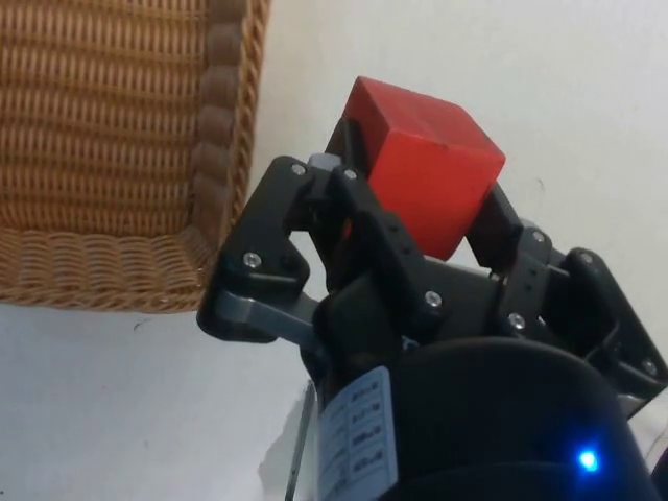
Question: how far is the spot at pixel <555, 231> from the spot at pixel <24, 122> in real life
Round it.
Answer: ~16in

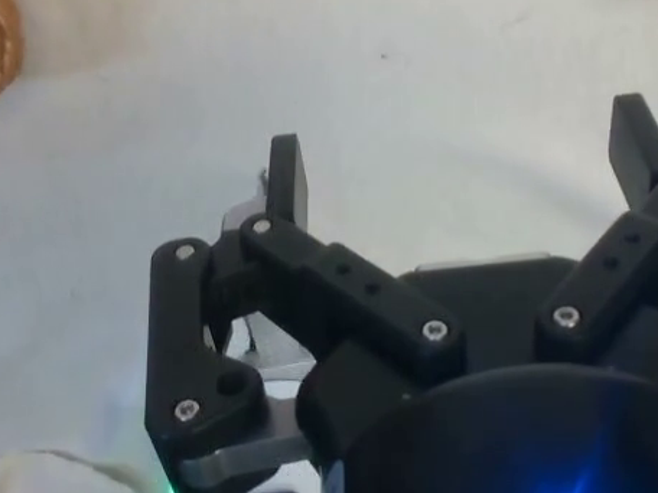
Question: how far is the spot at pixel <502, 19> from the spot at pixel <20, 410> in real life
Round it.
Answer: ~17in

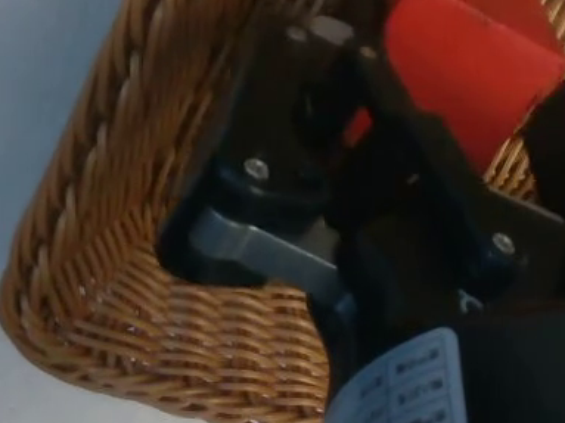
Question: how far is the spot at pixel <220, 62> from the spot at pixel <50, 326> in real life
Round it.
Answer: ~4in

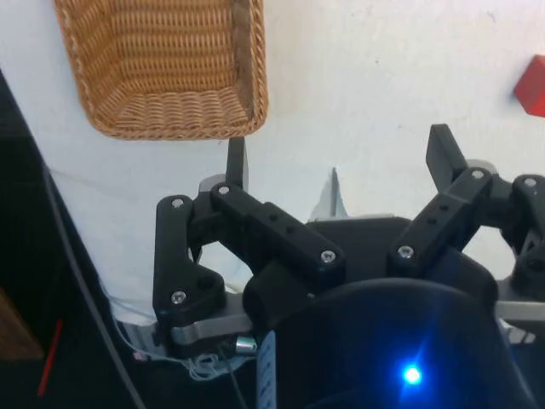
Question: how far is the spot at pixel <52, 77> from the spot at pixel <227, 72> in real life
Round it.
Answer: ~8in

